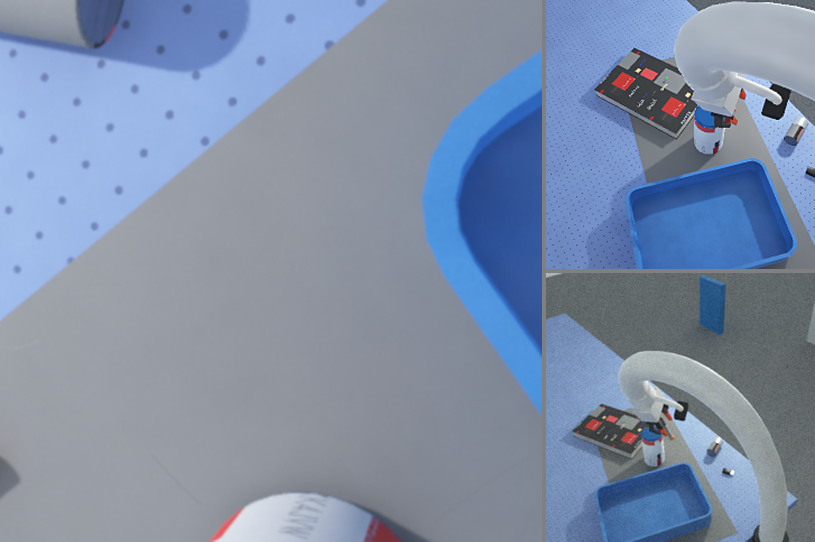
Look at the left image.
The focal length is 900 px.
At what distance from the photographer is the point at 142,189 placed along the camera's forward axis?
26.8 centimetres

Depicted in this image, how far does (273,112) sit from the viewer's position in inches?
10.17

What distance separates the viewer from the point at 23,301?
27.8 cm

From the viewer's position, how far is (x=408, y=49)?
0.822 ft

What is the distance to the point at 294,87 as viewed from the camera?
257mm

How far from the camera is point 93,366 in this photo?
0.896 feet

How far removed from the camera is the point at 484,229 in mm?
246
